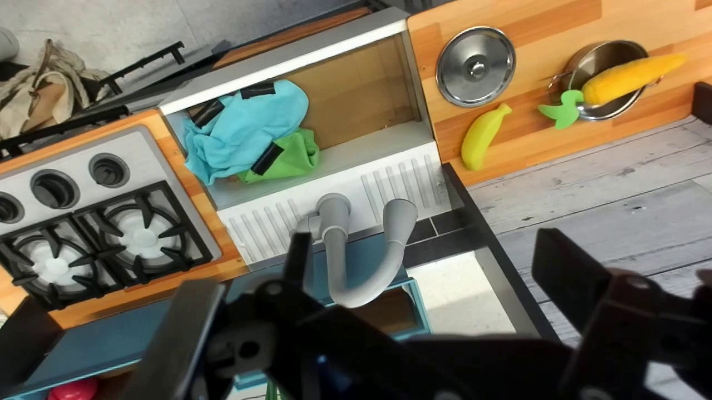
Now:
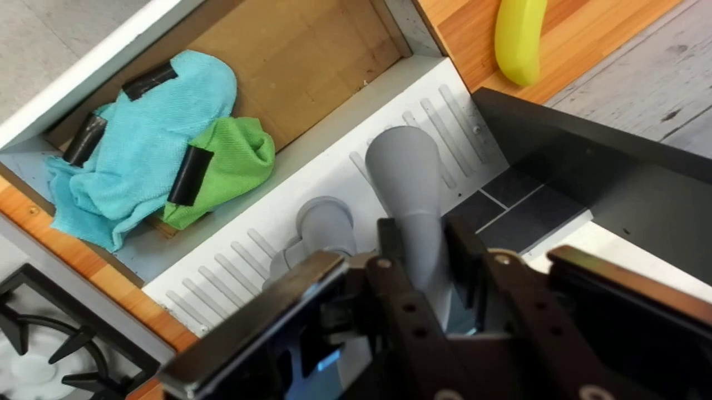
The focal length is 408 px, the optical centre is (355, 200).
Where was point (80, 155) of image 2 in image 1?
[202, 121]
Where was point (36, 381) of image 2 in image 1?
[143, 245]
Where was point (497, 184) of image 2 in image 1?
[440, 217]
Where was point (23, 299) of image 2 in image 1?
[155, 198]
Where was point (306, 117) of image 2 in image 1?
[342, 135]
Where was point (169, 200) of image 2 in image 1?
[251, 169]
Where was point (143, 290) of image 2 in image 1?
[217, 213]
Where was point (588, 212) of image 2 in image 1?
[473, 252]
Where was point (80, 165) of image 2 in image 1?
[200, 127]
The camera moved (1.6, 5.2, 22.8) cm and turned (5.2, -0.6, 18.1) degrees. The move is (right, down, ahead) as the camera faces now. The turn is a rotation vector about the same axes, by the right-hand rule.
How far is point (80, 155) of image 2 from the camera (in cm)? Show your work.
Same point in image 1: (202, 121)
Lens distortion: small
Without the rotation = (202, 121) rotated by (-5.2, 0.6, -18.1) degrees = (197, 208)
Disparity in x = 197 - 80 = 117 px
Pixels from centre = 197 - 355 = -158 px
Depth = (focal length * move right - pixels from centre * move ahead) / disparity = (408 * 1.6 - (-158) * 22.8) / 117 = (652.8 - (-3602.4)) / 117 = 4255.2 / 117 = 36.4 cm
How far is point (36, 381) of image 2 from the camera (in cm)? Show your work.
Same point in image 1: (143, 245)
Lens distortion: small
Without the rotation = (143, 245) rotated by (-5.2, 0.6, -18.1) degrees = (175, 347)
Disparity in x = 175 - 36 = 139 px
Pixels from centre = 175 - 355 = -180 px
Depth = (focal length * move right - pixels from centre * move ahead) / disparity = (408 * 1.6 - (-180) * 22.8) / 139 = (652.8 - (-4104)) / 139 = 4756.8 / 139 = 34.2 cm
